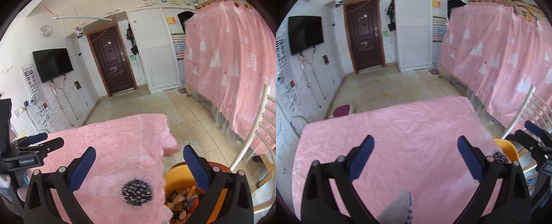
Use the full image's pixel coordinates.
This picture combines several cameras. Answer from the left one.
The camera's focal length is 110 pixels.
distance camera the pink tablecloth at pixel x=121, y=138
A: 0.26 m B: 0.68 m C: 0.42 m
A: 0.26 m
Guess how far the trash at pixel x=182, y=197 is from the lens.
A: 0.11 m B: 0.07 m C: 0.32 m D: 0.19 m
C: 0.32 m
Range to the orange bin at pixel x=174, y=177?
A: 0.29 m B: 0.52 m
A: 0.29 m
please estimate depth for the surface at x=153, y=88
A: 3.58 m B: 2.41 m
B: 2.41 m
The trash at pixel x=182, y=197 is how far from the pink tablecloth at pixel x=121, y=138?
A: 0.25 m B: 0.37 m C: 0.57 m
B: 0.37 m
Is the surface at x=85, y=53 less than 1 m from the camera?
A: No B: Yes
A: No
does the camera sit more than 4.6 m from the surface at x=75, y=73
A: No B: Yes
A: No
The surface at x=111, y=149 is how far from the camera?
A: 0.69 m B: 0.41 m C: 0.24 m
C: 0.24 m
